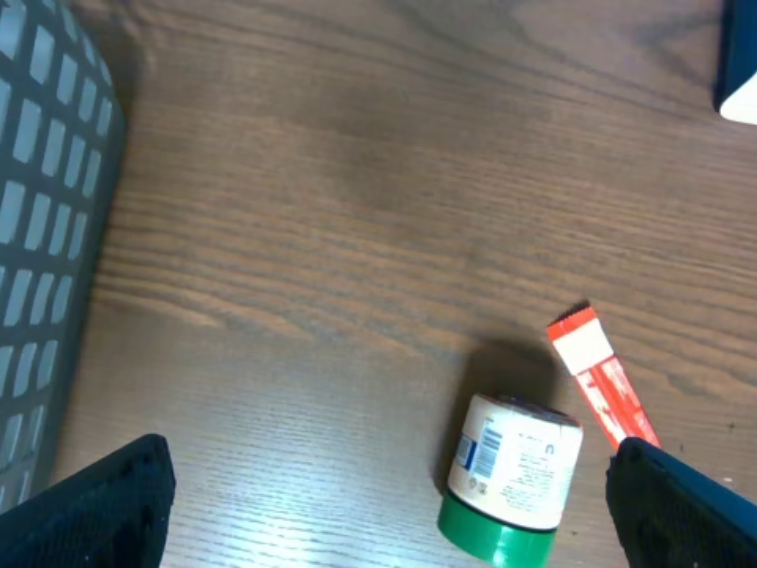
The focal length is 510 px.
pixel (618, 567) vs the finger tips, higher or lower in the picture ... lower
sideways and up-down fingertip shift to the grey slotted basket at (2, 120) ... left 153 millimeters, up 42 millimeters
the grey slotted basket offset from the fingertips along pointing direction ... 139 millimeters
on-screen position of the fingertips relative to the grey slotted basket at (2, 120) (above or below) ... below
